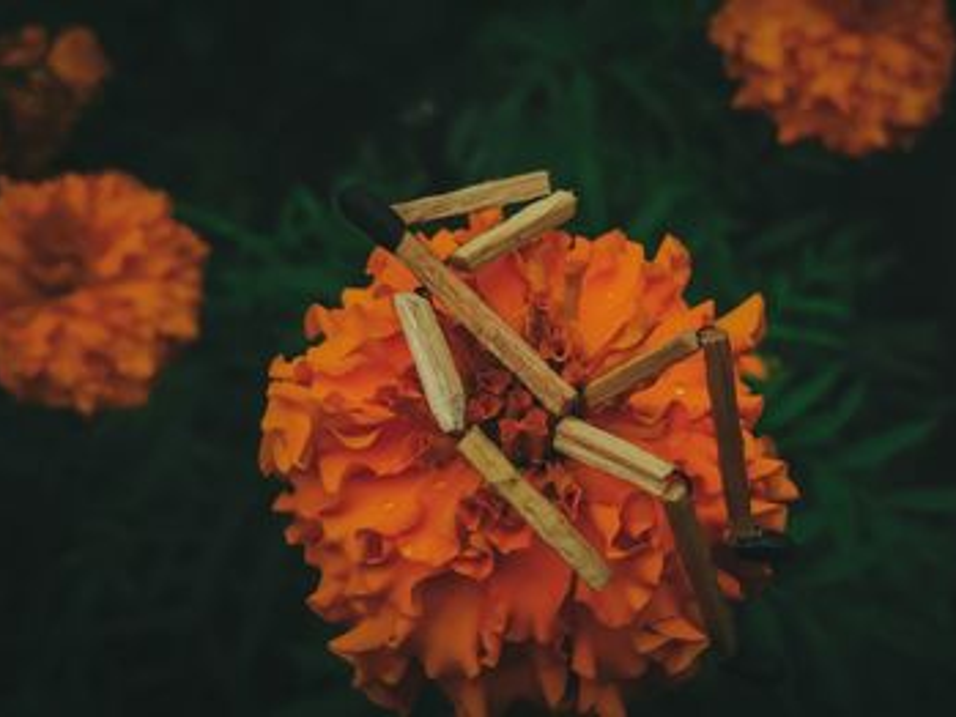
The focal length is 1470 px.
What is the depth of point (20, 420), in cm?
32.4
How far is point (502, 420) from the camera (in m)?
0.20
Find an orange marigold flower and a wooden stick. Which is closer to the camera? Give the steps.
Orange marigold flower: at (78, 288), depth ≈ 29.5 cm
Wooden stick: at (458, 299), depth ≈ 19.2 cm
Comparison: 19.2 < 29.5
Answer: wooden stick
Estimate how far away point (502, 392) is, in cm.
20.4
